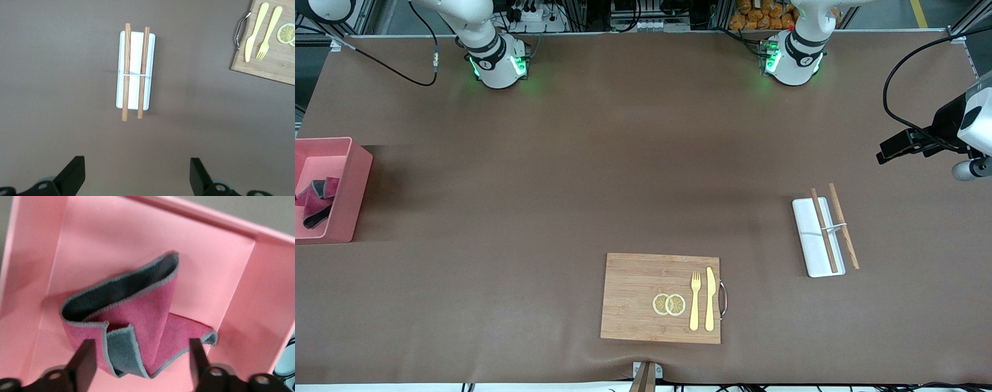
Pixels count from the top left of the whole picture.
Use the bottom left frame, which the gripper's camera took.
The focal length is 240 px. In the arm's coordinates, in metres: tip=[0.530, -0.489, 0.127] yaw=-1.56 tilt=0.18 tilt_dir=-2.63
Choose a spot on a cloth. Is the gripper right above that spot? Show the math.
Cloth: pixel (145, 310)
Where the gripper would land: (138, 281)
Gap right in the picture ≈ 0.006 m
Gap up in the picture ≈ -0.026 m
Picture right, in the arm's axes = (cos(yaw), sin(yaw)) = (cos(-1.56), sin(-1.56)) = (0.011, -1.000)
Picture up, in the arm's axes = (-sin(yaw), cos(yaw)) = (1.000, 0.011)
Move = gap right · picture right + gap up · picture up = 0.006 · (0.011, -1.000) + (-0.026) · (1.000, 0.011) = (-0.026, -0.006) m
Goal = tip + move = (0.530, -0.489) + (-0.026, -0.006) = (0.504, -0.495) m
Length of the move = √((-0.026)² + (-0.006)²) = 0.027 m
Lined up (within 0.02 m)? 0.027 ≥ 0.02, so no
